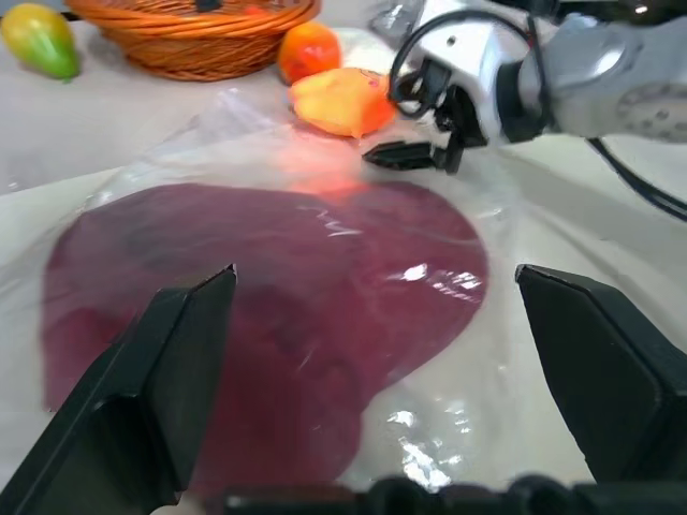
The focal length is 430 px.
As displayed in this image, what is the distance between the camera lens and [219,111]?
1.360ft

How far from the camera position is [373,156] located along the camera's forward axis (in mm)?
354

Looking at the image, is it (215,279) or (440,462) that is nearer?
(215,279)

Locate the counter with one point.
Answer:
(64, 134)

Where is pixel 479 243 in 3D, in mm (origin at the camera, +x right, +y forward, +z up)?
(87, 267, 11)

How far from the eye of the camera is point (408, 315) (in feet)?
0.717

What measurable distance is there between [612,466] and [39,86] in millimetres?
547

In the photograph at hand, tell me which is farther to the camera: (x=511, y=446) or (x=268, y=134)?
(x=268, y=134)

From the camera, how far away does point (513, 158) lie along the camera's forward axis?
38.3 cm

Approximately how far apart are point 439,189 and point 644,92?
0.488 feet

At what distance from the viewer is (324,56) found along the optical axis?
17.12 inches

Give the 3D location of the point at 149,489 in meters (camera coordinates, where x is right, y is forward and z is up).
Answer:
(-0.030, 0.067, -0.037)

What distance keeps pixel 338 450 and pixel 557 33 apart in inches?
10.79

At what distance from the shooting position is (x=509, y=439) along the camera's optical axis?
0.213 metres

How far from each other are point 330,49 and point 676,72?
0.314 metres

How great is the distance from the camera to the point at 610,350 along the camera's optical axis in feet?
0.227

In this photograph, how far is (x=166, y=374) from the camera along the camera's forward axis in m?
0.065

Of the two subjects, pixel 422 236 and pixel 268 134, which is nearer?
pixel 422 236
